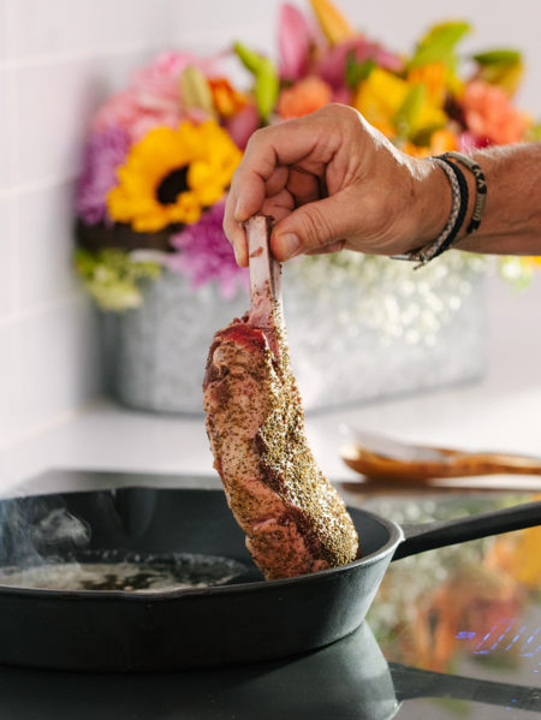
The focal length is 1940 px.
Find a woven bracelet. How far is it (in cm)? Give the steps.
Position in the image: (449, 225)
Edge pixels: (416, 268), (452, 164)
Apparent span = √((452 − 416)² + (268 − 164)²) = 110 px
Real span ≈ 7.1 cm
Depth = focal length × real span / apparent span = 1940 × 7.1 / 110 = 125.2 cm
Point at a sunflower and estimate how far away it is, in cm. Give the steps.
Position in the image: (173, 176)
Edge pixels: (112, 216), (230, 138)
Apparent span = √((230 − 112)² + (216 − 138)²) = 141 px
Real span ≈ 12.1 cm
Depth = focal length × real span / apparent span = 1940 × 12.1 / 141 = 166.5 cm
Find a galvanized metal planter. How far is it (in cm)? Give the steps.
Position in the image: (322, 326)
Edge pixels: (110, 351), (481, 315)
Apparent span = √((481 − 110)² + (351 − 315)²) = 373 px
Real span ≈ 34.1 cm
Depth = focal length × real span / apparent span = 1940 × 34.1 / 373 = 177.4 cm
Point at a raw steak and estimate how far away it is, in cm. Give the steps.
Position in the image: (268, 435)
Edge pixels: (247, 226), (297, 572)
Apparent span = √((297 − 247)² + (572 − 226)²) = 350 px
Real span ≈ 19.3 cm
Depth = focal length × real span / apparent span = 1940 × 19.3 / 350 = 107.0 cm
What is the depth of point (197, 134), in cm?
165.1
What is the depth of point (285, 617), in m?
1.03
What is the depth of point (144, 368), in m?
1.77
